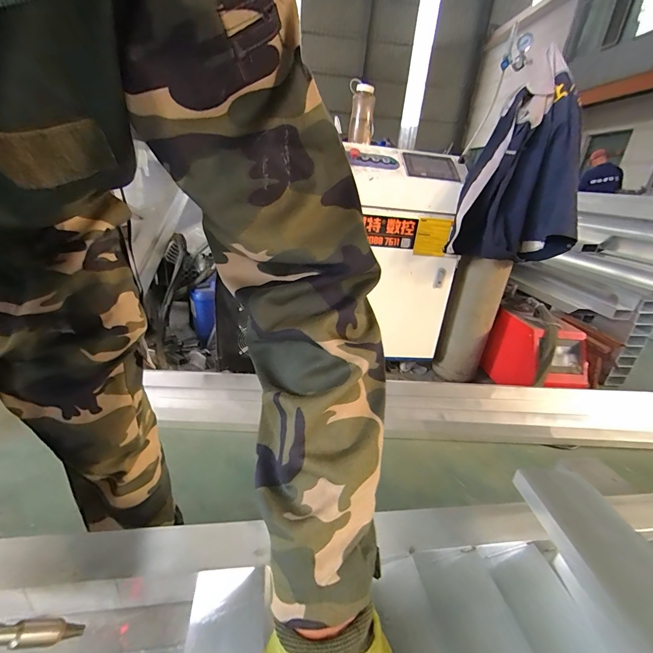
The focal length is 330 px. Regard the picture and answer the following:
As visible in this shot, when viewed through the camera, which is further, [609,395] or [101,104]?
[609,395]

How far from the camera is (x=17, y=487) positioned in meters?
0.900

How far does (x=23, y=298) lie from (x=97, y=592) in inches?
13.28

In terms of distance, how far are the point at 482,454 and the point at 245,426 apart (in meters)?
0.838

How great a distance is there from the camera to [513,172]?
3.653 ft

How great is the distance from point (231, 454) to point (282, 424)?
0.906m

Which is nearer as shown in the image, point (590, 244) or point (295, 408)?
point (295, 408)

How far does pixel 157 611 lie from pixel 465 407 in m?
1.166

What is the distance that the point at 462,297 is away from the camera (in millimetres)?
1439

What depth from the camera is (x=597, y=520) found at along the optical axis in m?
0.344

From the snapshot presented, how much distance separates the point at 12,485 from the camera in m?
0.899

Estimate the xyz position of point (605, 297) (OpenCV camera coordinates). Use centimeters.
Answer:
(135.9, -14.0, 161.1)

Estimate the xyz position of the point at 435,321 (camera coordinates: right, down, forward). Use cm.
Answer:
(47.0, -2.0, 143.4)

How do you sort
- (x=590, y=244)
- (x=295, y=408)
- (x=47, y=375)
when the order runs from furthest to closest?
(x=590, y=244) > (x=47, y=375) > (x=295, y=408)

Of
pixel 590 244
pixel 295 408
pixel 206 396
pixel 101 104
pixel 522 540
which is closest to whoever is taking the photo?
pixel 101 104

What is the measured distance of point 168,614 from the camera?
1.088 feet

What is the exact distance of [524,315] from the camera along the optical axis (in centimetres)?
160.1

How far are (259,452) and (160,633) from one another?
0.221 m

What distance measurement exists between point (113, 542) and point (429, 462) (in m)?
1.022

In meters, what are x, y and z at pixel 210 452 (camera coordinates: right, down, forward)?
(-0.373, 0.403, 1.060)

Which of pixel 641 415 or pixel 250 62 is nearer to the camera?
pixel 250 62

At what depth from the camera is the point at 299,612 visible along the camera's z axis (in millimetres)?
211

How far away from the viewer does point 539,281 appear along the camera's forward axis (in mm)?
1980
